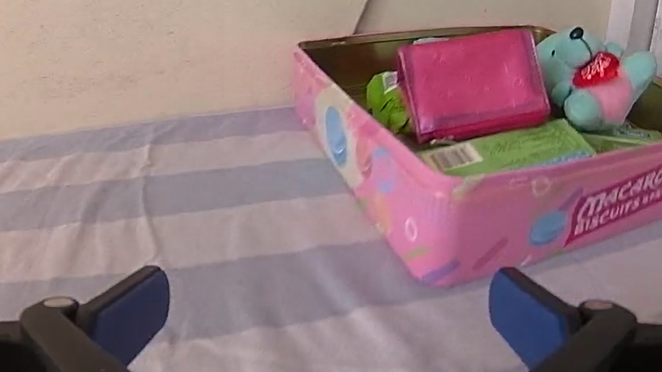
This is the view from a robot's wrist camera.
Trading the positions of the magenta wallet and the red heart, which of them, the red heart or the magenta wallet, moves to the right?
the magenta wallet
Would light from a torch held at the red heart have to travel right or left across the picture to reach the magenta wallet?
left
